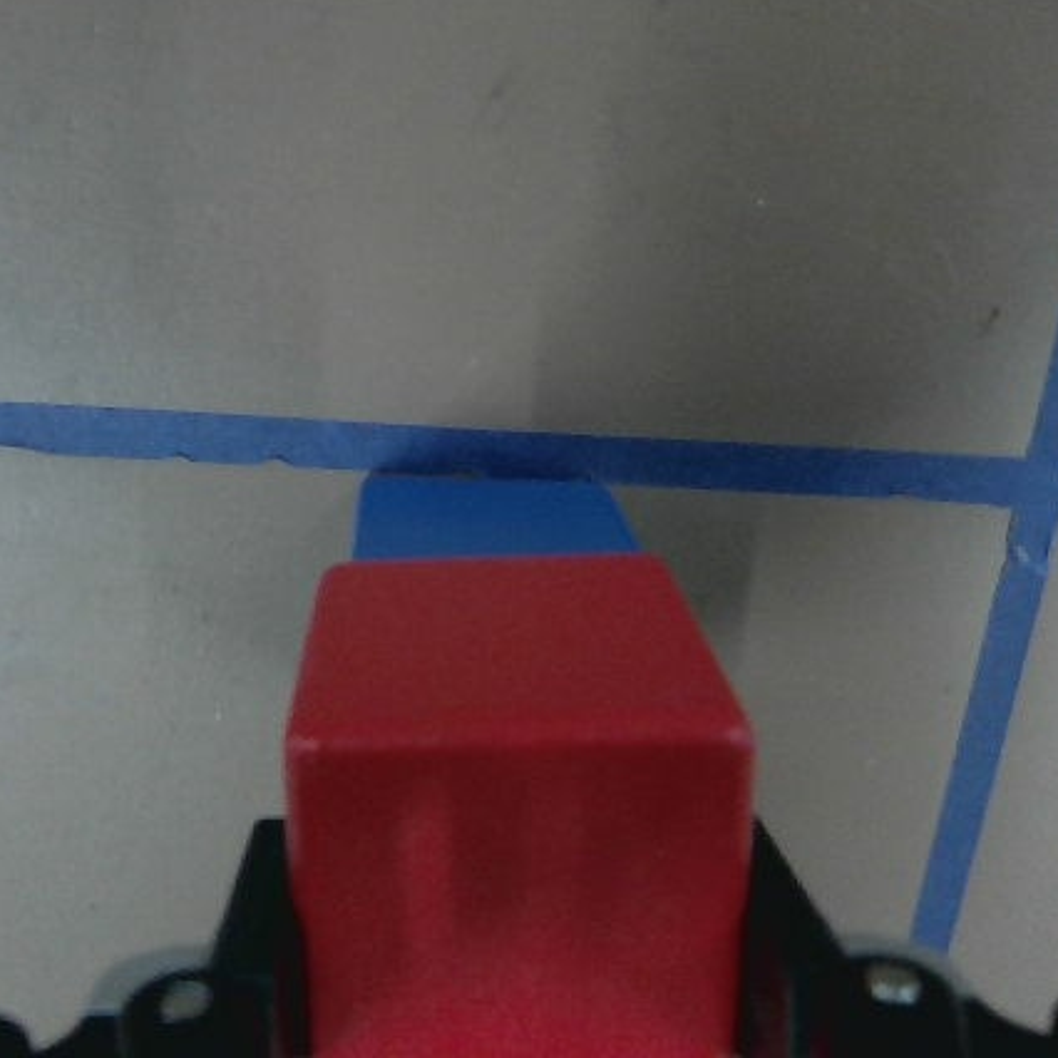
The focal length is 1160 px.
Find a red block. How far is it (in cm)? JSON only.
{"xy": [520, 748], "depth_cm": 12.6}
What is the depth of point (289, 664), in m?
0.234
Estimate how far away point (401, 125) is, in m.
0.202
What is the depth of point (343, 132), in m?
0.202
